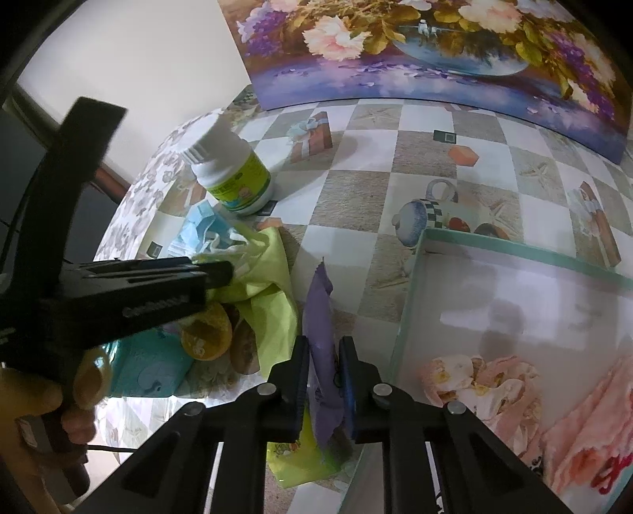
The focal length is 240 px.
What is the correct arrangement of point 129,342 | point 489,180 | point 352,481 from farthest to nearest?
point 489,180
point 129,342
point 352,481

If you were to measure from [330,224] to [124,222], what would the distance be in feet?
1.526

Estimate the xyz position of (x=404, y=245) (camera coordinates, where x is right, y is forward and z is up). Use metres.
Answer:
(0.063, 0.176, 0.025)

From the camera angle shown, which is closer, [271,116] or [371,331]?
[371,331]

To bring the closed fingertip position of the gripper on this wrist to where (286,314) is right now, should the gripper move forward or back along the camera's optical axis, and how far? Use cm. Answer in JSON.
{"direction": "forward", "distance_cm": 4.4}

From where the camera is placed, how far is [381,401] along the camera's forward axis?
0.071 meters

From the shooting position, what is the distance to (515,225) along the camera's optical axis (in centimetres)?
14.7

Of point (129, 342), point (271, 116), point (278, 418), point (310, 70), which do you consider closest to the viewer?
point (278, 418)

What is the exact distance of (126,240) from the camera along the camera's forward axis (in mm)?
341

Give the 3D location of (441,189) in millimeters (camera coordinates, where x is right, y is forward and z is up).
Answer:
(103, 180, 76)

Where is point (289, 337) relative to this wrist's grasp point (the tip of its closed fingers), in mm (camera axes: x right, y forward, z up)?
(-23, 39, -5)

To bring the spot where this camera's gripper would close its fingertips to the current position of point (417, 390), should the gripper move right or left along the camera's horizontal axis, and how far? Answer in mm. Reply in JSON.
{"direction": "right", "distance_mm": 60}

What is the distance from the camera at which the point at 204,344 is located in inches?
7.02

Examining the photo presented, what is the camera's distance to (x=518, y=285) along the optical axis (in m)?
0.131

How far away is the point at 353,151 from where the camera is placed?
0.742 ft

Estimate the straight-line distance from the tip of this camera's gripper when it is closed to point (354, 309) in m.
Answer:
0.050

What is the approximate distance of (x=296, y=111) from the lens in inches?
11.68

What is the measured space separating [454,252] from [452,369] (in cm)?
8.1

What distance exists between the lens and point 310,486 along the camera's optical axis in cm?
13.1

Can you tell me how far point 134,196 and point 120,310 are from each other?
0.526 meters

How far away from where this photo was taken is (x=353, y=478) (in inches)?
4.06

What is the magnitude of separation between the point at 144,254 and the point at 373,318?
1.002 feet

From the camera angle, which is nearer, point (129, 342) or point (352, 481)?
point (352, 481)

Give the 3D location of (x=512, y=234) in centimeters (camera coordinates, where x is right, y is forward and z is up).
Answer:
(15.2, 14.7, 3.5)

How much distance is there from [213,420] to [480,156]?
27.6cm

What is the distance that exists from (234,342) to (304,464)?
0.115 m

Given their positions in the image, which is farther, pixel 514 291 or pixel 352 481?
pixel 514 291
